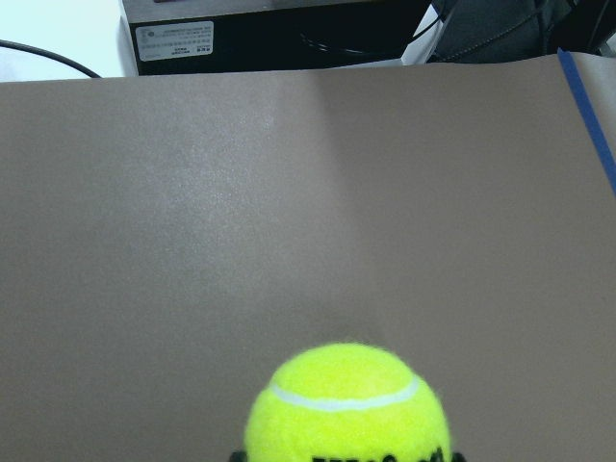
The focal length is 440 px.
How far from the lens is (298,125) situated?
0.757ft

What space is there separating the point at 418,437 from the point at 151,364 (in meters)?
0.104

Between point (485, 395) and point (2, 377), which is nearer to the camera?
point (2, 377)

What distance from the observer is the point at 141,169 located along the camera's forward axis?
0.204m

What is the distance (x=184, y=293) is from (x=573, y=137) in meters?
0.243

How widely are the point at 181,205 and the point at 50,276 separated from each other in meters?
0.060

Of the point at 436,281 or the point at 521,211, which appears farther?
the point at 521,211

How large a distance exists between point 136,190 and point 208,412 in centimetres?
10.0

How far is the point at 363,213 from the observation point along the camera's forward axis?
0.720 ft

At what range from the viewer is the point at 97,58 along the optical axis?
0.312m

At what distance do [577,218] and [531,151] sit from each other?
0.045 m

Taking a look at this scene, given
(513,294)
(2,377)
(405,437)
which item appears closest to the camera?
(405,437)

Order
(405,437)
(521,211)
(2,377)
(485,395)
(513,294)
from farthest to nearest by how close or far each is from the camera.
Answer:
(521,211) → (513,294) → (485,395) → (2,377) → (405,437)

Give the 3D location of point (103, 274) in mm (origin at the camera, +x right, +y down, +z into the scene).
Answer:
(-85, 19, 183)

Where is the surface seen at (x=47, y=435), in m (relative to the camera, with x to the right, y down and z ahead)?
(-0.094, 0.074, 0.159)

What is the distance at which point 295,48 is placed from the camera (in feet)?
1.098

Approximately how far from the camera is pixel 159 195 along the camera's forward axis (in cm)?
20.1

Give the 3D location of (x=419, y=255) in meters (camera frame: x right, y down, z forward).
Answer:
(0.054, 0.013, 0.217)

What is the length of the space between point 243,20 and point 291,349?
0.224 meters

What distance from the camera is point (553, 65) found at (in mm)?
288

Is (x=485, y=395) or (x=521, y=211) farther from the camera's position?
(x=521, y=211)

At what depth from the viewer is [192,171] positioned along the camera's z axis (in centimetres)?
20.8

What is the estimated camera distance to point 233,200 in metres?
0.208
